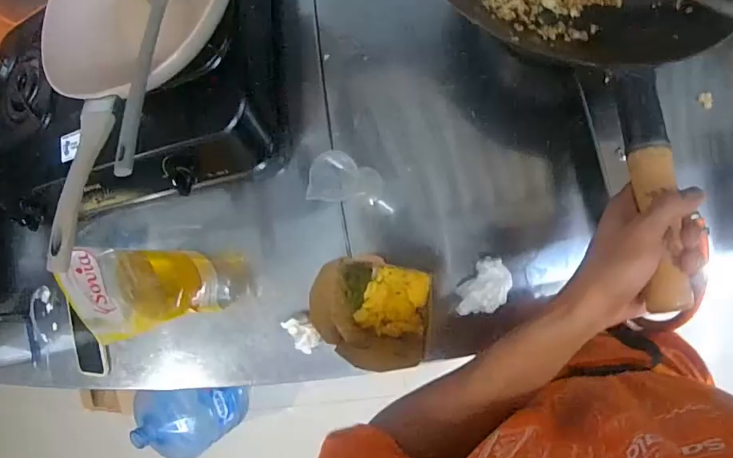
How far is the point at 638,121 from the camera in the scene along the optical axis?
1.077 feet

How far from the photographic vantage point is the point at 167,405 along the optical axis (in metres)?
1.267

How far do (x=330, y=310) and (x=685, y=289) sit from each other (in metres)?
0.376

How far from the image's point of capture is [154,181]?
0.663 m

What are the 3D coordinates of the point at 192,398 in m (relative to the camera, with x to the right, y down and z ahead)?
(-0.526, 0.491, 1.314)

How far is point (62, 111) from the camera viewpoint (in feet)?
2.086

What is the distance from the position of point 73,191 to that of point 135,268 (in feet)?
0.449

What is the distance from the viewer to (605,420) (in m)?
0.325

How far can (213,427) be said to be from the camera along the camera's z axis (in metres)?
1.316

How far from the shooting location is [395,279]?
23.86 inches

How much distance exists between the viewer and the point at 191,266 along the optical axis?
0.623 m

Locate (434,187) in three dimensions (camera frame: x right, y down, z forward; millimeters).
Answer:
(128, -78, 919)

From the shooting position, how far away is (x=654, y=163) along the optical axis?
313 millimetres

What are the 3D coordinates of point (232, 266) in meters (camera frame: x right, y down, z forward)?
(-0.206, 0.058, 0.729)
